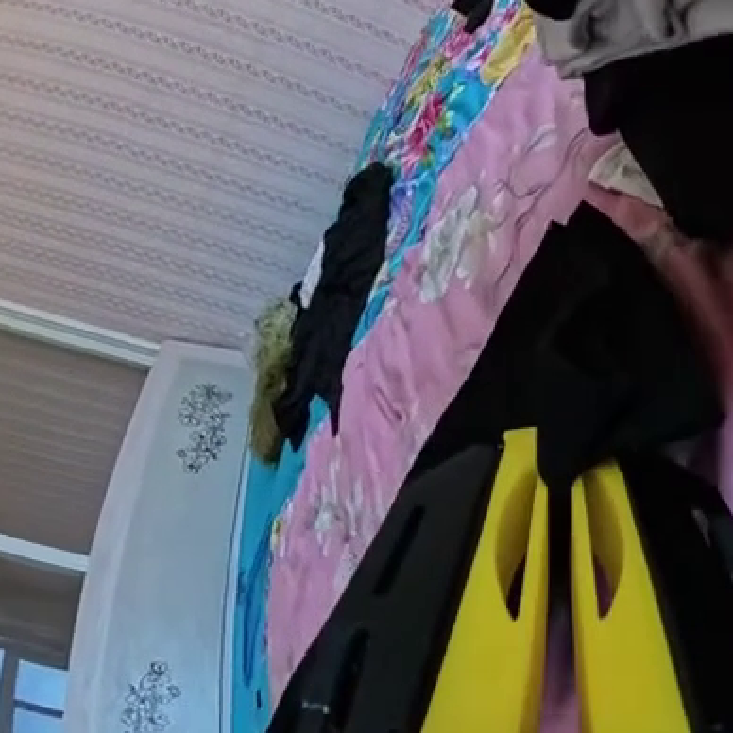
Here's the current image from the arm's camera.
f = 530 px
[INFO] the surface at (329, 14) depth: 59.3 inches
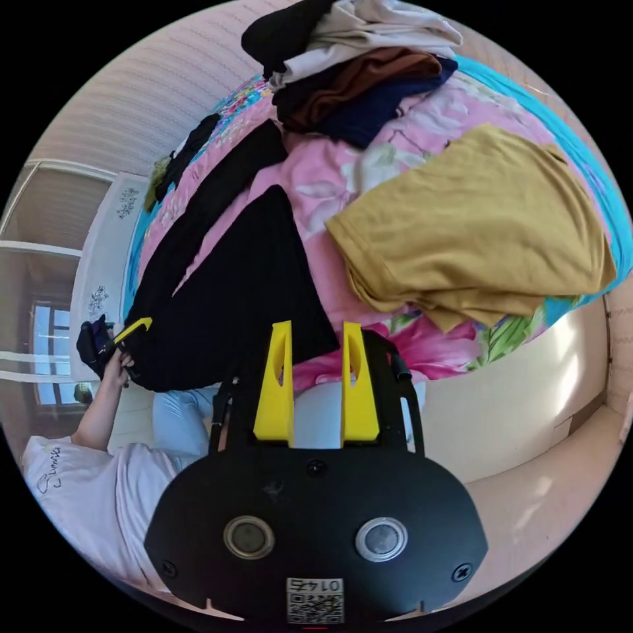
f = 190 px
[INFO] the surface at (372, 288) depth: 5.8 inches
